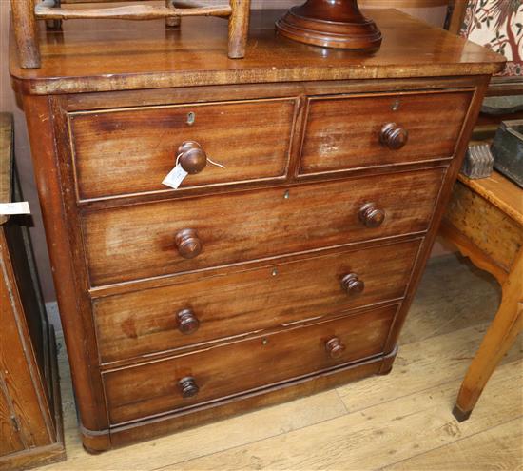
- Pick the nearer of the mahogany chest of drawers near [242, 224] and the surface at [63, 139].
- The surface at [63, 139]
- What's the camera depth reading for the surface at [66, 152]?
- 1.57 m
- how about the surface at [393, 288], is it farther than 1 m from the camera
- Yep
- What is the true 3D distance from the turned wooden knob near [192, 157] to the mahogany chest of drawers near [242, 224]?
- 0.27 m
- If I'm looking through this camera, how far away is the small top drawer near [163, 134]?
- 1.62 m
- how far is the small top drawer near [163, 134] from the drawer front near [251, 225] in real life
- 0.34 m
